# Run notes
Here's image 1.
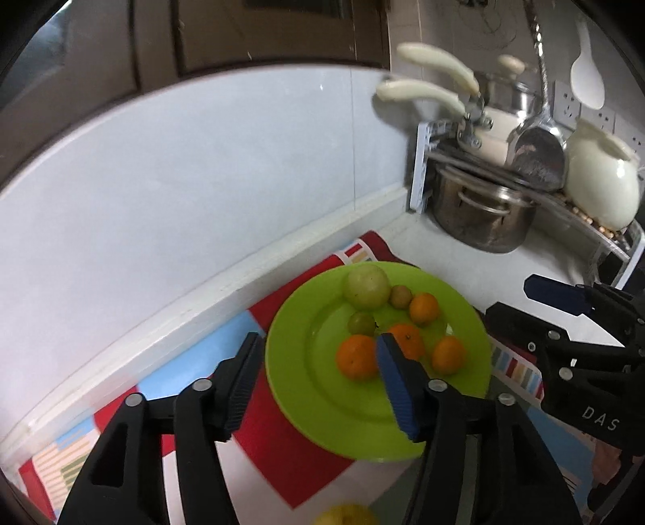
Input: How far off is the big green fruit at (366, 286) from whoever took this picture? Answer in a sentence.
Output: The depth of the big green fruit at (366, 286) is 0.243 metres.
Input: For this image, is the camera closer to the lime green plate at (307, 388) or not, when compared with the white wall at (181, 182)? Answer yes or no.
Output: no
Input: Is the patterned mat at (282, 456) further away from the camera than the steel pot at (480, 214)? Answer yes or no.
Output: no
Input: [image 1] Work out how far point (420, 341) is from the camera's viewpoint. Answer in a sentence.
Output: Point (420, 341) has a depth from the camera of 0.200 metres.
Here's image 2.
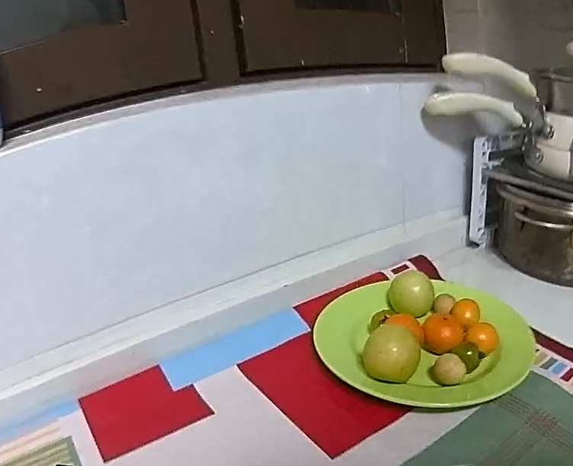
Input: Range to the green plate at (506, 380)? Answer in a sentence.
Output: The distance between the lens and the green plate at (506, 380) is 0.361 metres.
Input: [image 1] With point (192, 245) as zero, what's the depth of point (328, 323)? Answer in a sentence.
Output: The camera's distance to point (328, 323) is greater than its distance to point (192, 245) by 0.047 metres.
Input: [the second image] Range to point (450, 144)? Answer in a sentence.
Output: Measured from the camera, point (450, 144) is 0.626 metres away.
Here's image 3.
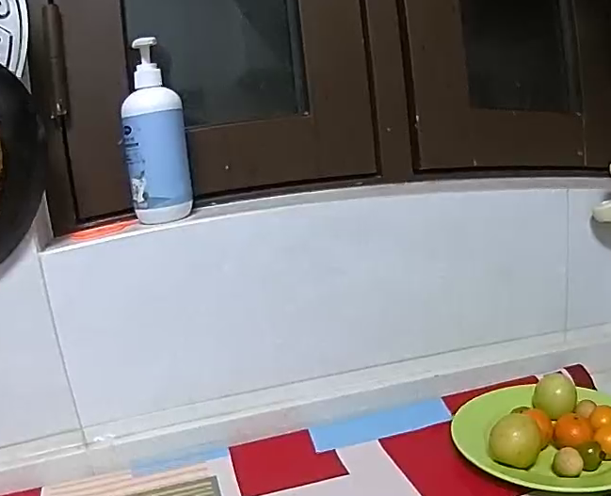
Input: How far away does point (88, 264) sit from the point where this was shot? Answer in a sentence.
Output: By my estimate, point (88, 264) is 0.532 metres from the camera.
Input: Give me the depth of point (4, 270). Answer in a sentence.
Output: Measured from the camera, point (4, 270) is 0.509 metres away.
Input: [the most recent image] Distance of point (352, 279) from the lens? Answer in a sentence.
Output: Point (352, 279) lies at roughly 0.604 metres from the camera.
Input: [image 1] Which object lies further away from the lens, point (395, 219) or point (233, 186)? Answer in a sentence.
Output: Of point (395, 219) and point (233, 186), the one farther from the camera is point (395, 219).
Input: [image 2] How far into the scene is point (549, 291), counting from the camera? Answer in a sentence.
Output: Point (549, 291) has a depth from the camera of 0.537 metres.
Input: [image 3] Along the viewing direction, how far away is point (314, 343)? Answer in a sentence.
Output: The picture puts point (314, 343) at a depth of 0.603 metres.
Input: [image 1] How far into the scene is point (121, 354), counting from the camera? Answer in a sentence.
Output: Point (121, 354) is at a depth of 0.184 metres.
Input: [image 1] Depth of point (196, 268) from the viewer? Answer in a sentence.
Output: The range from the camera to point (196, 268) is 0.222 metres.
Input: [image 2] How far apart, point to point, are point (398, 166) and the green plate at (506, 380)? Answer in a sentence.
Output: The real-world distance between point (398, 166) and the green plate at (506, 380) is approximately 0.304 metres.
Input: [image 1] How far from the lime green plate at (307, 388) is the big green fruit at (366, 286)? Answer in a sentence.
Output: Taking depth into account, the big green fruit at (366, 286) and the lime green plate at (307, 388) are 0.112 metres apart.
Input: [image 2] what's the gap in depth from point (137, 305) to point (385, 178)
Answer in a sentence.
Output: The depth offset of point (385, 178) relative to point (137, 305) is 0.143 metres.
